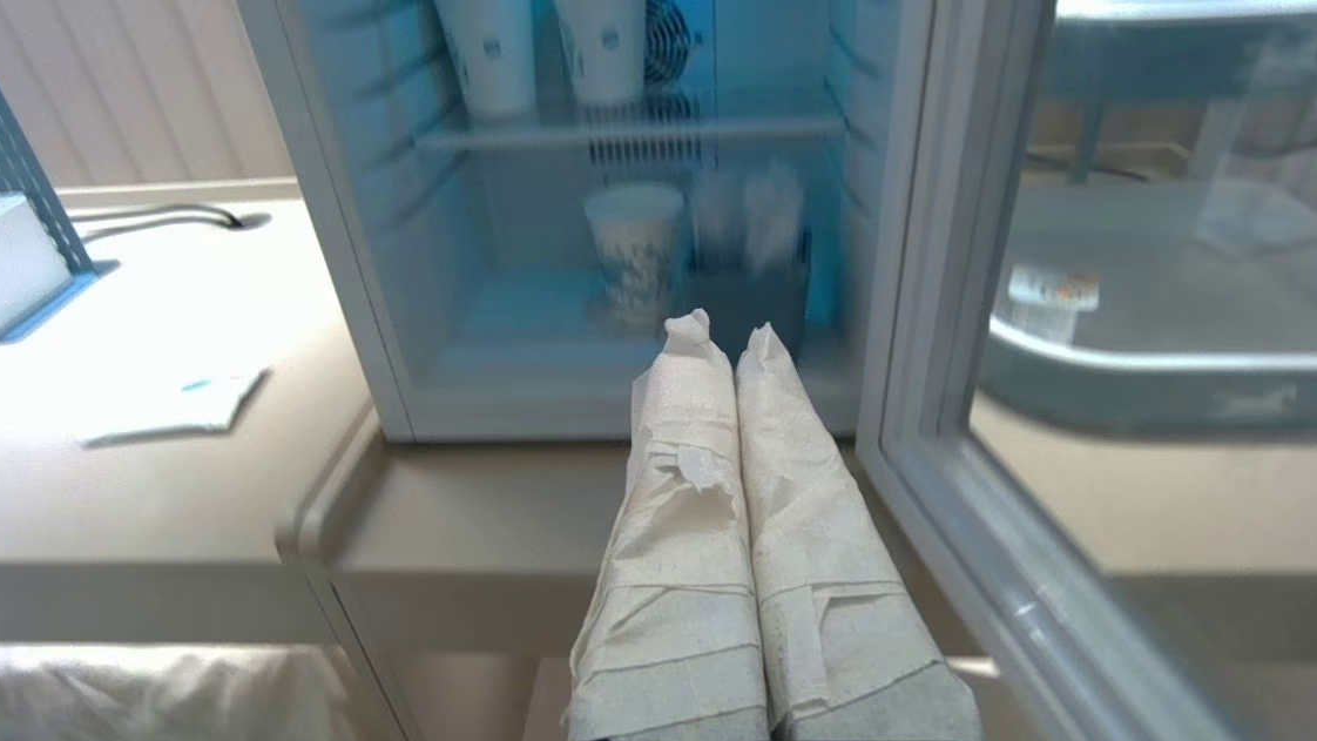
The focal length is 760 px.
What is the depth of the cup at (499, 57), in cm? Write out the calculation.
True size ≈ 5.8 cm
Opposite edges: (452, 59), (533, 56)
Size in the image = √((533 − 452)² + (59 − 56)²) = 81 px
Distance from the camera = focal length × true size / size in the image = 760 × 5.8 / 81 = 54.4 cm
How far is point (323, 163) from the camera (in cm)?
45.6
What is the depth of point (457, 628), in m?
0.531
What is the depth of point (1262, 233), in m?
0.719
